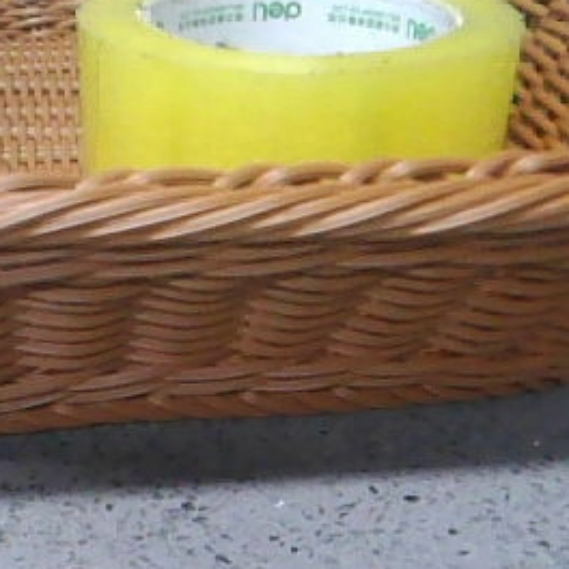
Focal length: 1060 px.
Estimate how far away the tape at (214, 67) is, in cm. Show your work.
Physical size ≈ 10.3 cm
Opposite edges: (81, 71), (516, 63)
Size in pixels = √((516 - 81)² + (71 - 63)²) = 435 px
Depth = focal length · physical size / size in pixels = 1060 · 10.3 / 435 = 25.1 cm
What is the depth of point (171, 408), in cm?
22.8
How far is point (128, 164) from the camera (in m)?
0.257
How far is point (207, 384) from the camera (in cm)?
22.2
